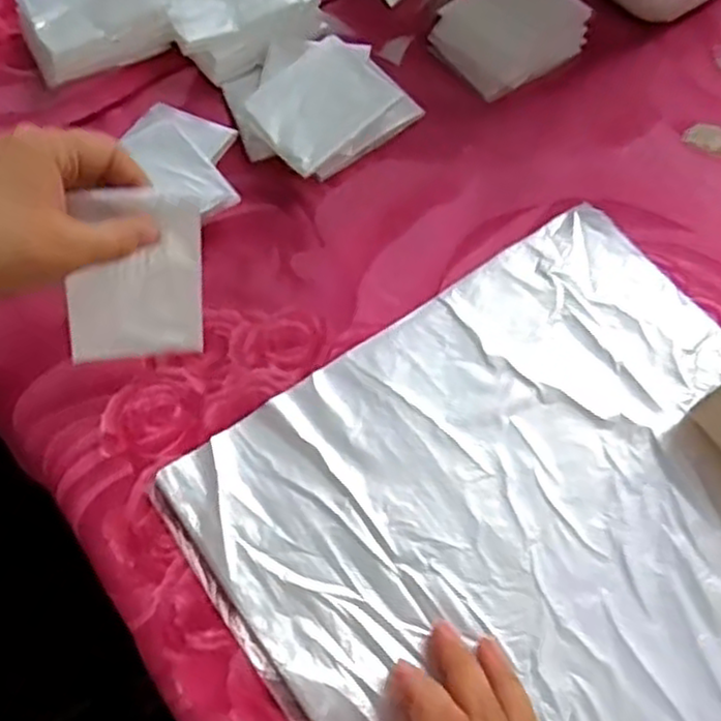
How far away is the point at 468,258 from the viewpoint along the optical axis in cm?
43.1

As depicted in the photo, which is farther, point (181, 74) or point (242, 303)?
point (181, 74)

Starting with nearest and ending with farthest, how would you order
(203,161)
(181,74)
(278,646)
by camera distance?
1. (278,646)
2. (203,161)
3. (181,74)

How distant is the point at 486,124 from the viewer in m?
0.47

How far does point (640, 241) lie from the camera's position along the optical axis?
440mm

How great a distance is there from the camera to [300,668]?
1.092 feet

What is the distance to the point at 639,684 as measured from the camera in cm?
33.7

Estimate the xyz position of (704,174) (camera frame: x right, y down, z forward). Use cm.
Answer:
(21.1, -11.5, 46.4)

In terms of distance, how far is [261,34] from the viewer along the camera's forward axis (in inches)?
18.16

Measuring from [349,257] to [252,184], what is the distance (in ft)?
0.24

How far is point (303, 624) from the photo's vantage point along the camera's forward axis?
34.4cm

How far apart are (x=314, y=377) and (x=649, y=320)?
0.19m

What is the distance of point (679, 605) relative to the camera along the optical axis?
1.151 ft

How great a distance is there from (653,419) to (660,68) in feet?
0.83

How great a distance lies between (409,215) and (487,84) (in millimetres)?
109

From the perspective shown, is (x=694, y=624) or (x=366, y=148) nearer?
(x=694, y=624)

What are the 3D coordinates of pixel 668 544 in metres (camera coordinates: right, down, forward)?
(0.147, 0.088, 0.363)

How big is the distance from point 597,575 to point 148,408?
0.24 meters

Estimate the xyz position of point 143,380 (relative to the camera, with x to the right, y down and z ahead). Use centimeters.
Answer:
(-11.5, 1.0, 39.2)

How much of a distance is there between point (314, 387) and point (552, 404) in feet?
0.41

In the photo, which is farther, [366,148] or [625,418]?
[366,148]

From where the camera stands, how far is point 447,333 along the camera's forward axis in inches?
16.07

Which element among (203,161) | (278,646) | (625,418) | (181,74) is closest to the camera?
(278,646)
